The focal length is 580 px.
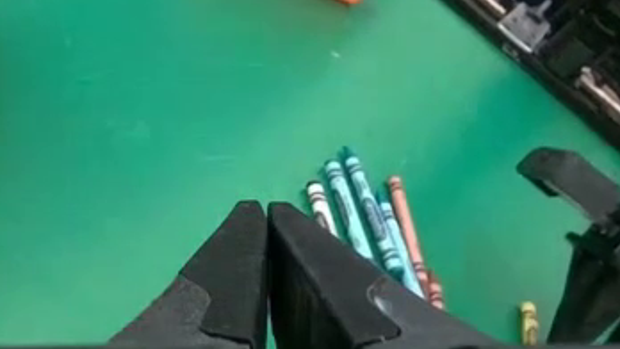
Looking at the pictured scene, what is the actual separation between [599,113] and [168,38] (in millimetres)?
553

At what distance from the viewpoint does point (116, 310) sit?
21.8 cm

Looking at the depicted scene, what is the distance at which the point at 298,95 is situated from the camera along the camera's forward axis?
402 millimetres

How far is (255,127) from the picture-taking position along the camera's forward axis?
0.35 meters

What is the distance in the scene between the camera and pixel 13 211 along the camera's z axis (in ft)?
0.71

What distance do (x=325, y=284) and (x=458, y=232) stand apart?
34.3cm

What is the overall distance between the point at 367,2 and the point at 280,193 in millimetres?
351

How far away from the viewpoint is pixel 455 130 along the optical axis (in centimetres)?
51.0

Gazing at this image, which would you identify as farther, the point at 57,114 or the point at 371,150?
the point at 371,150

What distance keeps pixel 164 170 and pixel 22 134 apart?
0.231ft

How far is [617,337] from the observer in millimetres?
368

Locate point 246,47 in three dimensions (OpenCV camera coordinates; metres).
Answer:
(-0.046, -0.091, 0.405)

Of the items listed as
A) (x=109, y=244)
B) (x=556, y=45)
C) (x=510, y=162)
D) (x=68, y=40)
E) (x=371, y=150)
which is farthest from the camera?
(x=556, y=45)

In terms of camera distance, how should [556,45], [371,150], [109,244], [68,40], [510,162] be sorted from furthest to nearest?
1. [556,45]
2. [510,162]
3. [371,150]
4. [68,40]
5. [109,244]

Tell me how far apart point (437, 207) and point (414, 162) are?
4.0 cm

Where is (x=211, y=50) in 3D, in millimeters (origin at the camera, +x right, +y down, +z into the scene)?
(-67, -83, 377)

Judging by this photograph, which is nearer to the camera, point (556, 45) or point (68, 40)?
point (68, 40)

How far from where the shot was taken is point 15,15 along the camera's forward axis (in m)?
0.29

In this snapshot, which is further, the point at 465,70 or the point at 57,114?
the point at 465,70

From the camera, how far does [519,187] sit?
50.6 cm

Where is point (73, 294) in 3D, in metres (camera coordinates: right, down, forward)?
(-0.089, 0.046, 0.211)

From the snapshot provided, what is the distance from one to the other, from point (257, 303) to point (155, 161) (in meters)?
0.23

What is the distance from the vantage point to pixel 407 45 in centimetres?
58.4
